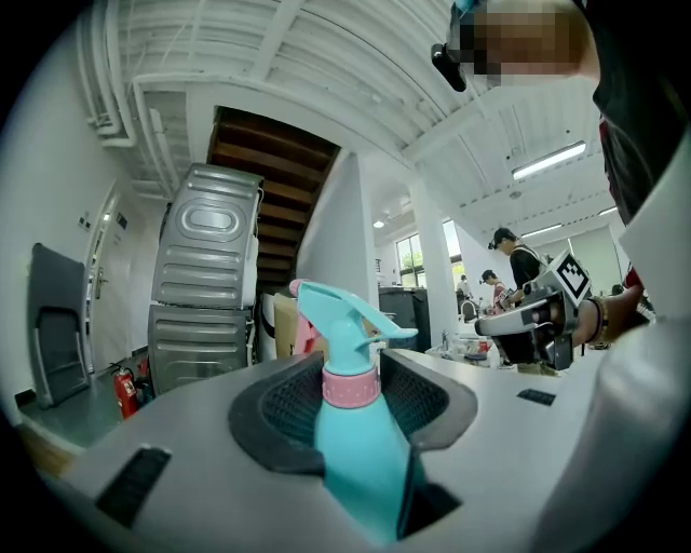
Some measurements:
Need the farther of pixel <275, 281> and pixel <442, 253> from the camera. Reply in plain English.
Pixel <275, 281>, I'd say.

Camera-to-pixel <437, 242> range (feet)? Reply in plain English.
Roughly 5.4ft from the viewpoint.

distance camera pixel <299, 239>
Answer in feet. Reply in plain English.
7.5ft or so.

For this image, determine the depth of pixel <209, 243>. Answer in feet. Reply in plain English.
It's 2.3ft away.

